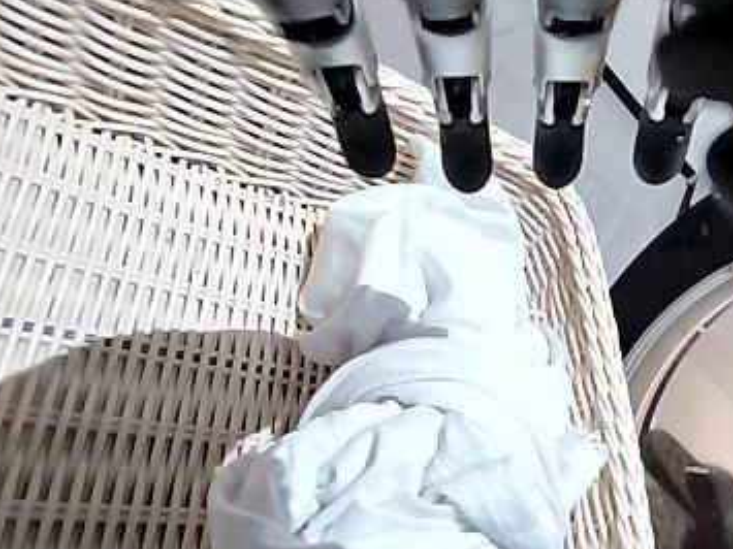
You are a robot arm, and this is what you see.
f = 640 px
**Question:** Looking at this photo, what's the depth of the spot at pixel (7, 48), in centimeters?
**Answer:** 25.7

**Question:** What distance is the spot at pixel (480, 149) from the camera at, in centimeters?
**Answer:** 16.4

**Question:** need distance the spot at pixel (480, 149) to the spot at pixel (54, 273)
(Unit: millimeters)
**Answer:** 161

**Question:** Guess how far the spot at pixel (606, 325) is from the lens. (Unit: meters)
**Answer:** 0.301

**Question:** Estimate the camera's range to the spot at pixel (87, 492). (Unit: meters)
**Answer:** 0.220

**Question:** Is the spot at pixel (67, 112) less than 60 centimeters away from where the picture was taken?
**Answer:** yes

